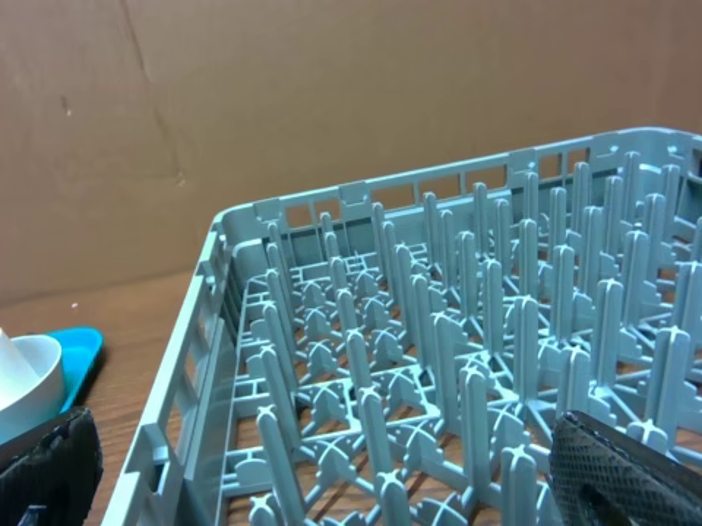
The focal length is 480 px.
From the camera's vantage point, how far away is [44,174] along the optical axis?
0.548 m

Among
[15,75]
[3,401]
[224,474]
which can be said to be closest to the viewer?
[224,474]

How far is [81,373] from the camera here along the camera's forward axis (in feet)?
1.421

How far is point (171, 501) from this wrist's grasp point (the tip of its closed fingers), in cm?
16.8

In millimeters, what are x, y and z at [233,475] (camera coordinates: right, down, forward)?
(-75, 135, 297)

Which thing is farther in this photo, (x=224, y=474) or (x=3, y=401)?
(x=3, y=401)

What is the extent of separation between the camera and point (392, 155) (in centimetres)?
59.6

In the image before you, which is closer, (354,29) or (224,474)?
(224,474)

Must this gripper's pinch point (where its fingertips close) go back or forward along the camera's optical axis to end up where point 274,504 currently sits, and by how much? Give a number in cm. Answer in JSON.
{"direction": "forward", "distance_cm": 17.7}

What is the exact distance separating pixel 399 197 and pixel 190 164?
0.255 m

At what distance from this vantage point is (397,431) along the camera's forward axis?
12.38 inches

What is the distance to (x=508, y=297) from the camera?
0.435m

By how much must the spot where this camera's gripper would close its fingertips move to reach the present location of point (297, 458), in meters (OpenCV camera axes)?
(-0.030, 0.097, 0.222)

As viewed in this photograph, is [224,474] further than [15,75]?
No

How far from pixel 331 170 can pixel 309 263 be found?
13.0 centimetres

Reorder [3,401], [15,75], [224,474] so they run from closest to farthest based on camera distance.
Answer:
[224,474], [3,401], [15,75]

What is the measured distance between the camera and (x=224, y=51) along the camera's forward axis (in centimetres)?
51.7

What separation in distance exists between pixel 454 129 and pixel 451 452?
409 mm

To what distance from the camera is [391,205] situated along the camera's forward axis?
1.818 feet

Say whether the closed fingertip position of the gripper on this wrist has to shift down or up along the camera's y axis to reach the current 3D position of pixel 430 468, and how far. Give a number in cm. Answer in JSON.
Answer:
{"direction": "down", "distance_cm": 9.1}

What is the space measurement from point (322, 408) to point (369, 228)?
241 mm

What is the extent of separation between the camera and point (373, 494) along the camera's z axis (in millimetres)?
284

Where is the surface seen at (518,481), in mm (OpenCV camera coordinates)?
(76, 99, 220)

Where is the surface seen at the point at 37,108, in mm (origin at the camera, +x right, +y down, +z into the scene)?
(-357, -176, 515)

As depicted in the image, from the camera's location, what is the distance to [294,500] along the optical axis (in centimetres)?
26.5

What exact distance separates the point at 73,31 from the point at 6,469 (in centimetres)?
56.1

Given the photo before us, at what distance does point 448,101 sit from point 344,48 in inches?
5.49
